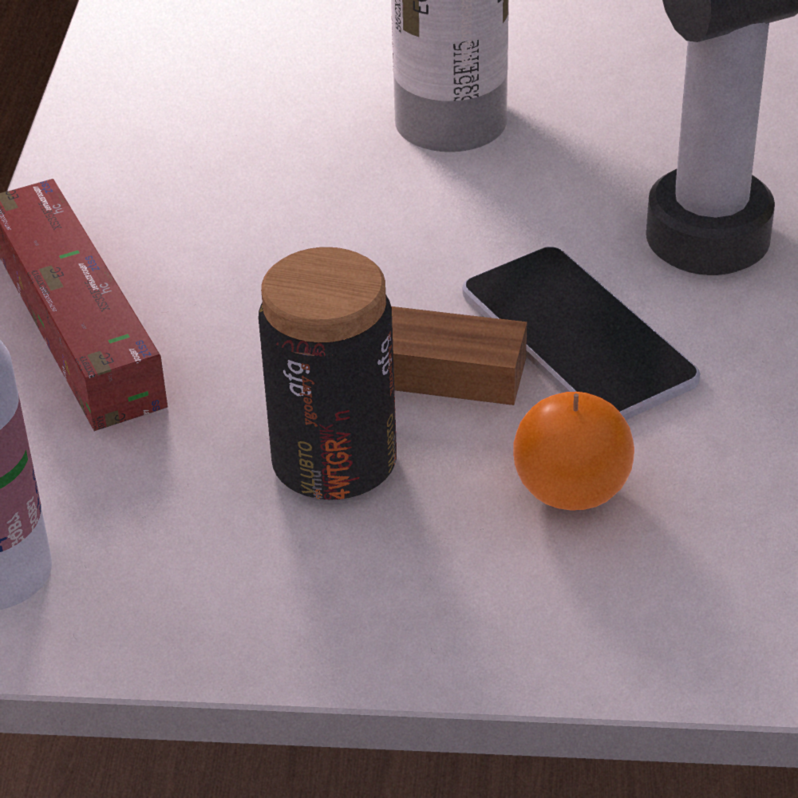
Question: How far from the camera would you say the jar near [328, 373] is (cm)?
Answer: approximately 100.5cm

Question: Estimate the distance from the camera to the box near [79, 307]. Measure in cm.
Answer: approximately 113.8cm

Question: Depth reading at the block near [458, 355] (cm)?
Answer: approximately 111.7cm

